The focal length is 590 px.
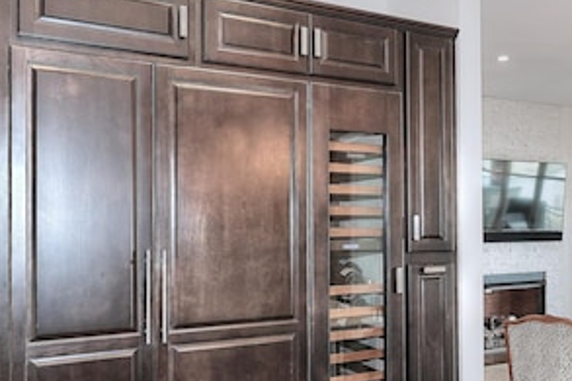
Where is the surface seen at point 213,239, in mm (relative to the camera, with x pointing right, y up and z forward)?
(-262, -189, 2313)

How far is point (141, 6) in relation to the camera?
229cm

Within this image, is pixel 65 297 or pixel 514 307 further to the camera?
pixel 514 307

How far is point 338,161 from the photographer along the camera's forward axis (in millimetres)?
2574

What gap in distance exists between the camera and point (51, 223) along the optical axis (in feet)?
7.00

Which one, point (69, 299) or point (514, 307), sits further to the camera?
point (514, 307)

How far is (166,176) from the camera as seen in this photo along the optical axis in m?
2.27

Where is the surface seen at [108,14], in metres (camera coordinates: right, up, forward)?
(-0.61, 0.62, 2.25)

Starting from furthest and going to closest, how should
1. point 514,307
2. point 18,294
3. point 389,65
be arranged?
point 514,307 > point 389,65 > point 18,294

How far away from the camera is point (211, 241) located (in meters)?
2.31

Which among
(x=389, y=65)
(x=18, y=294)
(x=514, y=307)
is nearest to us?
(x=18, y=294)

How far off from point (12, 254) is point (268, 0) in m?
1.32

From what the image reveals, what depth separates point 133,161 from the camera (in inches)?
88.0

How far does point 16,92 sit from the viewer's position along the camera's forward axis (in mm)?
2125

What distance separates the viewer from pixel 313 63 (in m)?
2.51

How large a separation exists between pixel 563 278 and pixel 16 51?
6.62m

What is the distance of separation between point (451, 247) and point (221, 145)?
45.3 inches

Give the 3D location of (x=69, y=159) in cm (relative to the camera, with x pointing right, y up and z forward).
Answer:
(-73, 10, 217)

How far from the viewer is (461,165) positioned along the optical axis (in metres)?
2.71

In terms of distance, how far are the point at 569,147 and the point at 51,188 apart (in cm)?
653

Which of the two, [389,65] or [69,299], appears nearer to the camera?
[69,299]

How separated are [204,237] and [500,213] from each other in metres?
5.02

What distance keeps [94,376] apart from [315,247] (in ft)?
3.07
